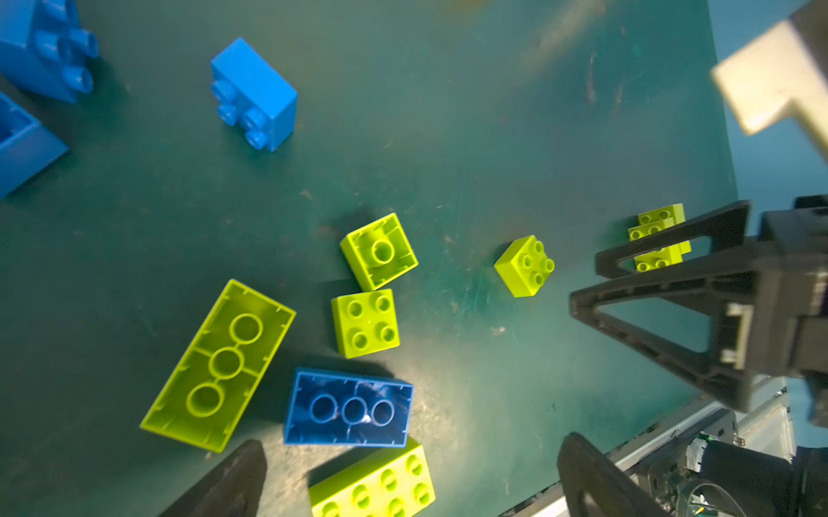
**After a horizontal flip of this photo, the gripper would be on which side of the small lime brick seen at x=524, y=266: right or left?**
right

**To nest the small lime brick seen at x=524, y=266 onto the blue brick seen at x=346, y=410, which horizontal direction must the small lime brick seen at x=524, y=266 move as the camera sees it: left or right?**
left

